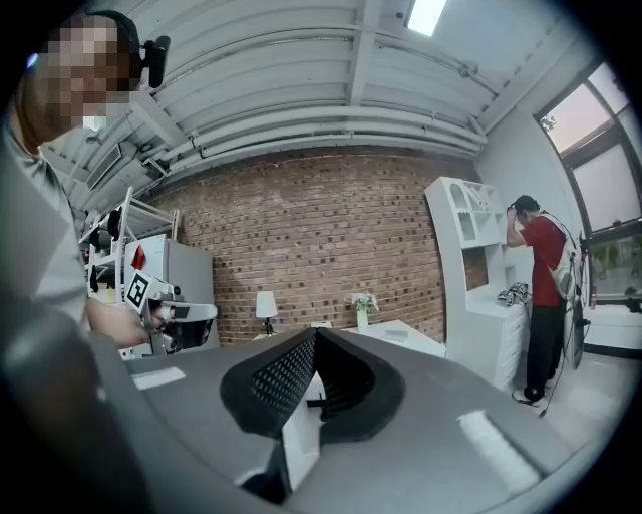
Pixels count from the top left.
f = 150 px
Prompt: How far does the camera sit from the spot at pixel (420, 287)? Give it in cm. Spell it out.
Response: one hundred twenty-four centimetres

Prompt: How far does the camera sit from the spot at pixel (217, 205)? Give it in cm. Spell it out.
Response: one hundred thirty-four centimetres

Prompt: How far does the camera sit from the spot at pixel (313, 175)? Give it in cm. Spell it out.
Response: one hundred thirty-eight centimetres

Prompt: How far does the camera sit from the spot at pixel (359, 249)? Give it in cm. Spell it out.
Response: one hundred twenty-eight centimetres

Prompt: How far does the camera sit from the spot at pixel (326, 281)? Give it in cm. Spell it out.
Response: one hundred twenty-five centimetres

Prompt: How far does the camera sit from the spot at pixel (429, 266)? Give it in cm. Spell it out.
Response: one hundred twenty-seven centimetres

